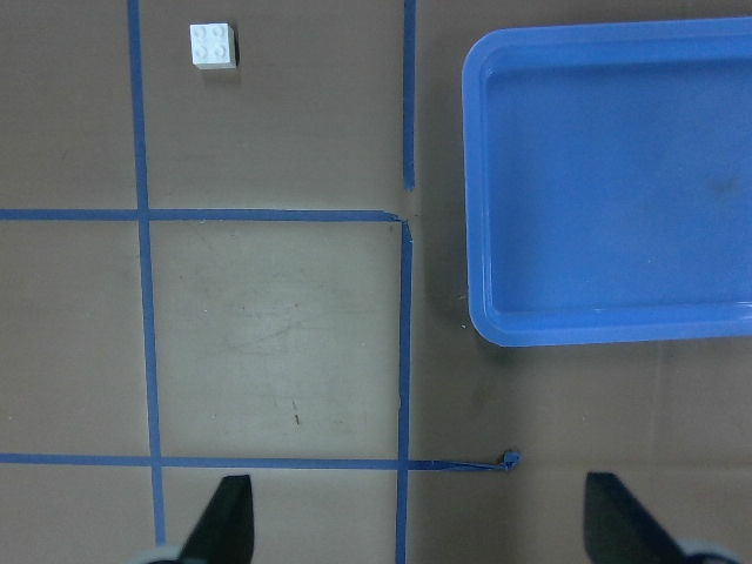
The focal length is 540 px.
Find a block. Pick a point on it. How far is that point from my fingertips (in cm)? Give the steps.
Where the fingertips would meet: pixel (421, 479), depth ≈ 16.0 cm
Block: pixel (213, 40), depth ≈ 46.2 cm
Ahead = object depth − fingertip depth = 46.2 − 16.0 = 30.2 cm
Right of the fingertips ≈ -15.3 cm
Down from the fingertips ≈ -26.5 cm
Distance = √(ahead² + right² + down²) = √(30.2² + (-15.3)² + (-26.5)²) = 43.0 cm
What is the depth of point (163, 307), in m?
0.508
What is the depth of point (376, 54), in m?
0.474
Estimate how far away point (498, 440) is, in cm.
52.3
